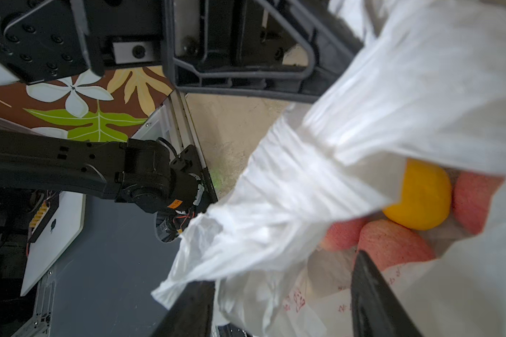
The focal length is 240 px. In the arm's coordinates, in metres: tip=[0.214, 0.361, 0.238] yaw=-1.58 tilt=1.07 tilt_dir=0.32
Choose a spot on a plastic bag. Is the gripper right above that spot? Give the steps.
Plastic bag: at (461, 90)
Going straight down, the gripper lands at: (266, 273)
Error right in the picture ≈ 0.068 m
Error up in the picture ≈ 0.026 m
Picture right, in the arm's axes = (cos(yaw), sin(yaw)) = (cos(-1.58), sin(-1.58)) = (-0.009, -1.000)
Picture up, in the arm's axes = (-sin(yaw), cos(yaw)) = (1.000, -0.009)
Move = error right · picture right + error up · picture up = 0.068 · (-0.009, -1.000) + 0.026 · (1.000, -0.009) = (0.025, -0.068) m
Target = tip + move = (0.214, 0.361) + (0.025, -0.068) = (0.239, 0.293) m
Distance to move = √(0.025² + (-0.068)²) = 0.072 m
Lined up (within 0.02 m)? 0.072 ≥ 0.02, so no
